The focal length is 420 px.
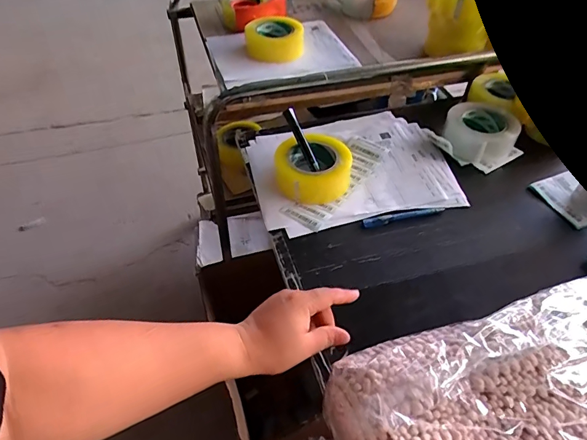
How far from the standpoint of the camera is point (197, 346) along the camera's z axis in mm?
394

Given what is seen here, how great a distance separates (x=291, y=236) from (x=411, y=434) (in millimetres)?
323

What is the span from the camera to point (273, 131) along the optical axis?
31.44 inches

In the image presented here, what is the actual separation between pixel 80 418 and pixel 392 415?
26.1cm

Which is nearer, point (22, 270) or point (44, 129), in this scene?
point (22, 270)

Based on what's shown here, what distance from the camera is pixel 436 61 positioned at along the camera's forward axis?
2.813 ft

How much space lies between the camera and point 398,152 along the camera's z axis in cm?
74.4

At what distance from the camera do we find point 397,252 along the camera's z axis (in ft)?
1.951

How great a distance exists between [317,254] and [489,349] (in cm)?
25.5

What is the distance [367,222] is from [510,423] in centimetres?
32.3

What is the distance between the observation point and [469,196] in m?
0.678

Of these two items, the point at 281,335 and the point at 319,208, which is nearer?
the point at 281,335

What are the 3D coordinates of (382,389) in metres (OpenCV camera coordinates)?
(0.083, 0.158, 0.394)

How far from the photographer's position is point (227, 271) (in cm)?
101.6

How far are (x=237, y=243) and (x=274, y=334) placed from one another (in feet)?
3.182

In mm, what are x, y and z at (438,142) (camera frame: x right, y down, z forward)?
(250, -133, 727)

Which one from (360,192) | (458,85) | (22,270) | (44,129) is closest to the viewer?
(360,192)

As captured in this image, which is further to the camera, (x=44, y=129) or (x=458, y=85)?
(x=44, y=129)

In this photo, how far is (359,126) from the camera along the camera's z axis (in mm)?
812

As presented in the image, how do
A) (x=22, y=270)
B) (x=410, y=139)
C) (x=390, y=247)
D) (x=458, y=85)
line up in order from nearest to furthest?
1. (x=390, y=247)
2. (x=410, y=139)
3. (x=458, y=85)
4. (x=22, y=270)

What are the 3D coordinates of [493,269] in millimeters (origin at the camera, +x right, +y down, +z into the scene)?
(275, 68, 579)

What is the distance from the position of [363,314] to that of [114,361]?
0.289 meters

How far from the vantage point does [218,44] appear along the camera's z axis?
96.9 cm
